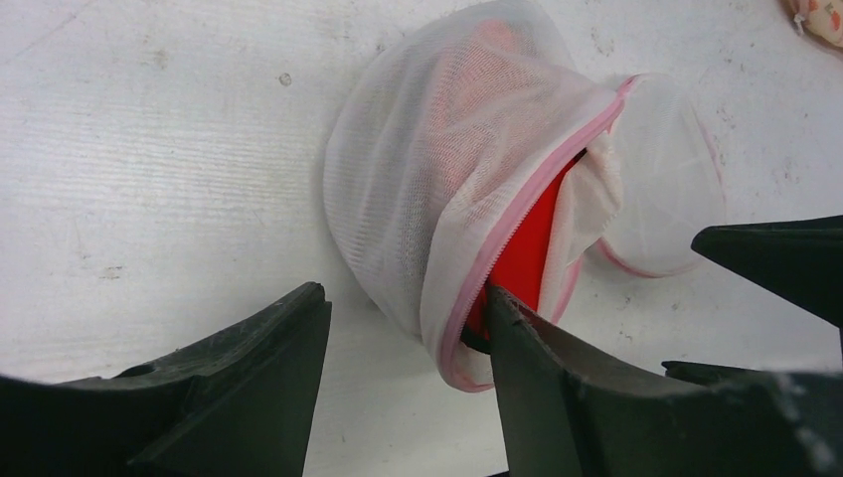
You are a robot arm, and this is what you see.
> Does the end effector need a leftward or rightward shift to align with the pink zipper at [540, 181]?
The pink zipper at [540, 181]? right.
